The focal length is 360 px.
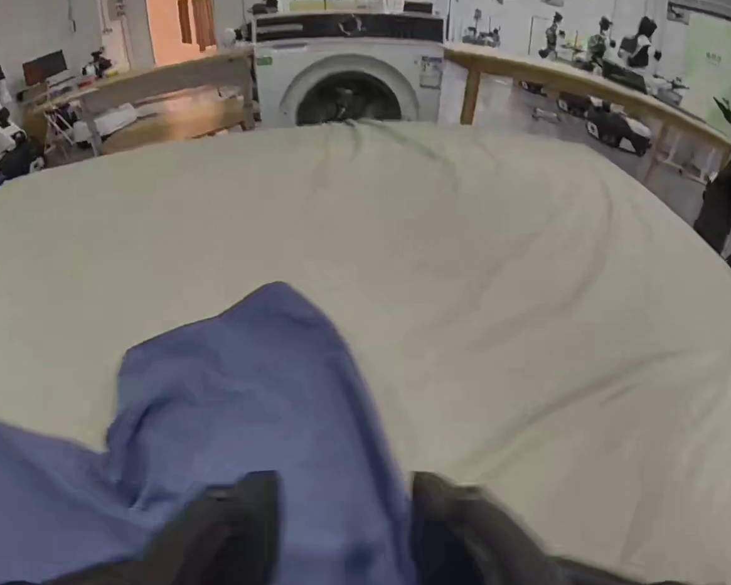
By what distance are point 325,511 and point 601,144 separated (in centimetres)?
423.7

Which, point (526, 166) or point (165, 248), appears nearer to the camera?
point (165, 248)

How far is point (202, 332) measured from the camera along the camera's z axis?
0.798 ft

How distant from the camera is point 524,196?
483mm

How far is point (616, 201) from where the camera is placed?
523 millimetres

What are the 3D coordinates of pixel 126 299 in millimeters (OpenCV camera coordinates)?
(-238, 3, 304)

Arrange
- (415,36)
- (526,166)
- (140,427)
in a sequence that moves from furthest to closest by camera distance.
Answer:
(415,36), (526,166), (140,427)

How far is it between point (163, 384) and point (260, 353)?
7.1cm

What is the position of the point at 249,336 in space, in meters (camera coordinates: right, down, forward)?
(-0.084, 0.031, 0.247)

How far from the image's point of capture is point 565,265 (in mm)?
363

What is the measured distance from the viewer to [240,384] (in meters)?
0.221

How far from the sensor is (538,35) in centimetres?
491.5

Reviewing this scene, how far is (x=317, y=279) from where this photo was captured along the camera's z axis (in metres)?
0.330

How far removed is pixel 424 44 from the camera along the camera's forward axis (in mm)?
930

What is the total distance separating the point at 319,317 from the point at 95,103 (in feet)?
5.005

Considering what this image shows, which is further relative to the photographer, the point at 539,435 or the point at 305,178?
the point at 305,178

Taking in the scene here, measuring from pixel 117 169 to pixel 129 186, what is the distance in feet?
0.464

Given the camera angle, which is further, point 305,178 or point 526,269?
point 305,178

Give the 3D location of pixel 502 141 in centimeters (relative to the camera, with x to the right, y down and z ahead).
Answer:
(29.3, -32.3, 68.8)

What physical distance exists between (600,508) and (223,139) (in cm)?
84.2

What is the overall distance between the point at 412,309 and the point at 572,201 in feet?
1.234

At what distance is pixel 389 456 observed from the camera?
0.187m

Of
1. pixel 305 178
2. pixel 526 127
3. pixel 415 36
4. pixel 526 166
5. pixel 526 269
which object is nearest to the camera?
pixel 526 269
